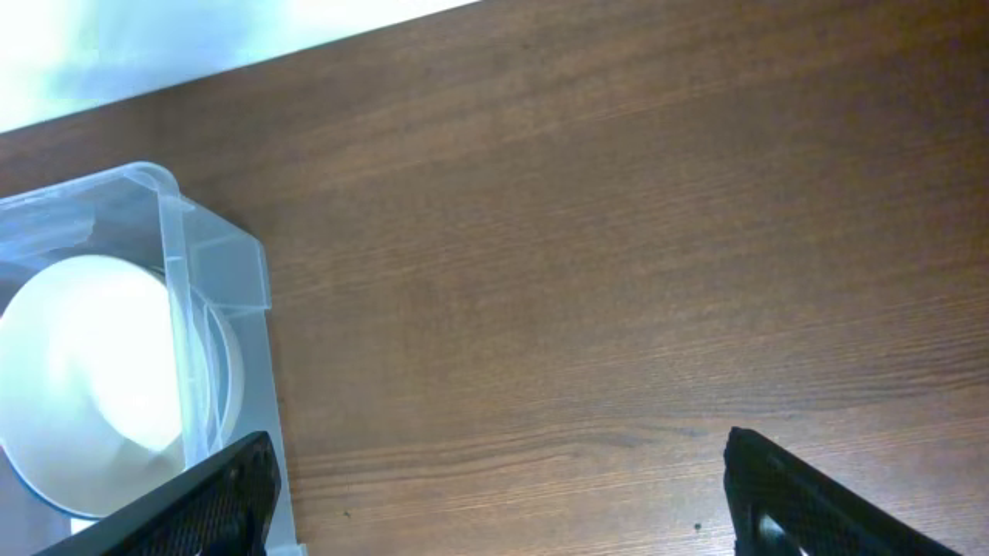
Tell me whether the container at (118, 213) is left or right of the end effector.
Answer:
left
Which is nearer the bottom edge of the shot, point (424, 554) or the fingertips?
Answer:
point (424, 554)
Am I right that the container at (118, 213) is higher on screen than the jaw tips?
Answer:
yes
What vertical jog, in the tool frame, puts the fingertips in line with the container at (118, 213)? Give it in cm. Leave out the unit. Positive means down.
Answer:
4.4
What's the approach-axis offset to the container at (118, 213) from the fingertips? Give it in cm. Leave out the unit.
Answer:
29.4
